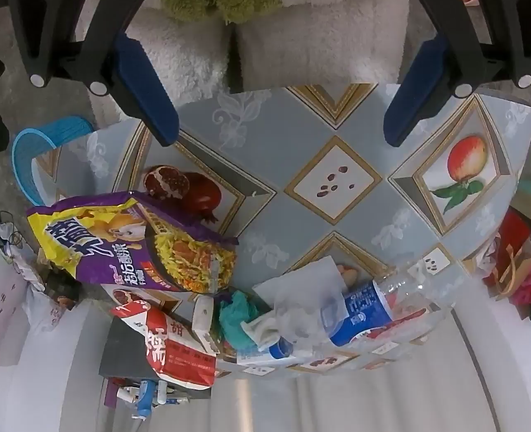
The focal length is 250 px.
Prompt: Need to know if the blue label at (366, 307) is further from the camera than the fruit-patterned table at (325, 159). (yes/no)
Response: Yes

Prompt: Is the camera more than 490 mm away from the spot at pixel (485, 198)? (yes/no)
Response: No

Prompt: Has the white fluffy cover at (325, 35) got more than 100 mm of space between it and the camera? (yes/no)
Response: Yes

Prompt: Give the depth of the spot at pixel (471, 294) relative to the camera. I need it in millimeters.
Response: Its depth is about 940 mm.

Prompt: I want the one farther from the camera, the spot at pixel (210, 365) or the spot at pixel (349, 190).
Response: The farther one is the spot at pixel (210, 365).

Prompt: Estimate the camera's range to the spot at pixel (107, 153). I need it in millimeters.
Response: 187 mm or so.

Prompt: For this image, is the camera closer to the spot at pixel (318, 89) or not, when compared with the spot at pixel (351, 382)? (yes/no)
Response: Yes

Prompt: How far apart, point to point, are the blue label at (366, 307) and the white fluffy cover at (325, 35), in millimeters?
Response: About 279 mm apart.

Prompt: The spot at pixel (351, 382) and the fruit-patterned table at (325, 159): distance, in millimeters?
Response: I'd say 1144 mm.

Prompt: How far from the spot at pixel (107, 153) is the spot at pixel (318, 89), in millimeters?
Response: Approximately 183 mm.

